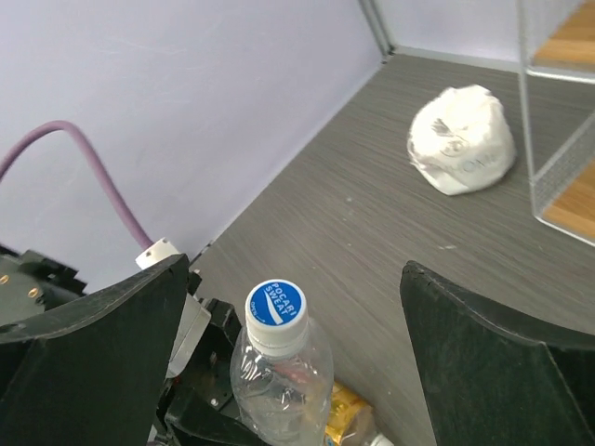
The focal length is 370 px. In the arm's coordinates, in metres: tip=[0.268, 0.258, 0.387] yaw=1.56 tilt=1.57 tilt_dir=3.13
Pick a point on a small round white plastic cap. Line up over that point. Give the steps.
Small round white plastic cap: pixel (275, 304)
Where the gripper would land: (469, 425)
Error right in the picture ≈ -0.023 m
Error up in the picture ≈ -0.001 m
Picture right, in the arm's axes = (cos(yaw), sin(yaw)) = (cos(1.56), sin(1.56)) = (0.011, 1.000)
Picture up, in the arm's axes = (-sin(yaw), cos(yaw)) = (-1.000, 0.011)
Move = error right × picture right + error up × picture up = -0.023 × (0.011, 1.000) + (-0.001) × (-1.000, 0.011) = (0.001, -0.023) m
New position = tip + move = (0.268, 0.258) + (0.001, -0.023) = (0.269, 0.235) m
Length of the move = √(0.001² + (-0.023)²) = 0.023 m
Lined up already (within 0.02 m)? 0.023 ≥ 0.02, so no
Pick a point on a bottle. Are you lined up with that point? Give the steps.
Bottle: pixel (282, 372)
Where the gripper would land: (469, 425)
Error right in the picture ≈ -0.041 m
Error up in the picture ≈ -0.020 m (measured in the arm's xy plane; from this camera angle, the point appears above the landing spot)
Picture right, in the arm's axes = (cos(yaw), sin(yaw)) = (cos(1.56), sin(1.56)) = (0.011, 1.000)
Picture up, in the arm's axes = (-sin(yaw), cos(yaw)) = (-1.000, 0.011)
Move = error right × picture right + error up × picture up = -0.041 × (0.011, 1.000) + (-0.020) × (-1.000, 0.011) = (0.020, -0.041) m
New position = tip + move = (0.268, 0.258) + (0.020, -0.041) = (0.288, 0.217) m
Length of the move = √(0.020² + (-0.041)²) = 0.046 m
Lined up (within 0.02 m)? 0.046 ≥ 0.02, so no
